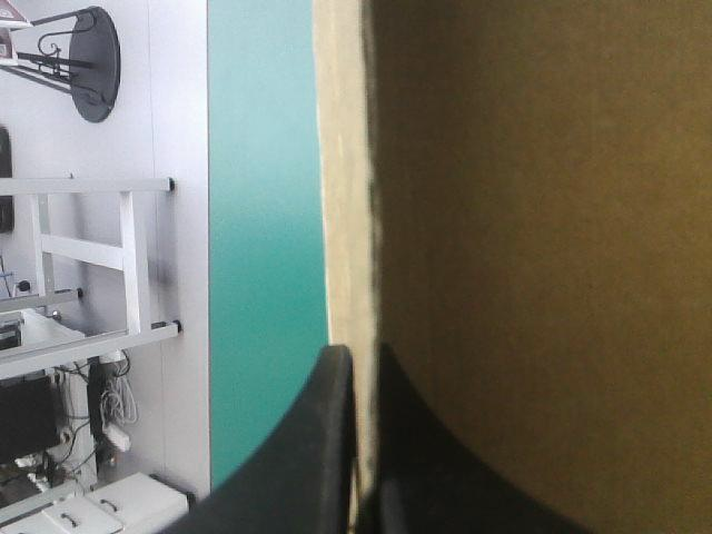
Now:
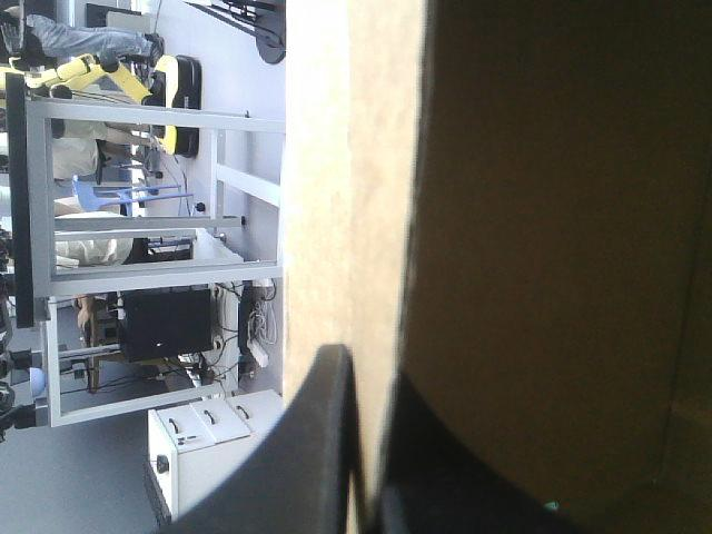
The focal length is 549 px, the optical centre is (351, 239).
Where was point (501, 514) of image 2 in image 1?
on the gripper
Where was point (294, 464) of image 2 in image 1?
on the gripper
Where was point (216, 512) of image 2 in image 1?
on the gripper
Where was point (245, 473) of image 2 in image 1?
on the gripper
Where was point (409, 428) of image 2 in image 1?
on the gripper
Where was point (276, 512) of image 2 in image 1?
on the gripper
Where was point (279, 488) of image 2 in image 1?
on the gripper
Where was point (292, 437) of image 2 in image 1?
on the gripper
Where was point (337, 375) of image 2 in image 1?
on the gripper
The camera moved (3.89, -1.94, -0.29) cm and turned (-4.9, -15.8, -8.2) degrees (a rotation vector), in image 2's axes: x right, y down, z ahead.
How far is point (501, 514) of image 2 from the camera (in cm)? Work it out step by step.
Match in image 1: it moves with the camera, so can't triangulate
Estimated depth: about 6.0 cm
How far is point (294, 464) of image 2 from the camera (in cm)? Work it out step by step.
Match in image 1: it moves with the camera, so can't triangulate
Estimated depth: about 7.4 cm
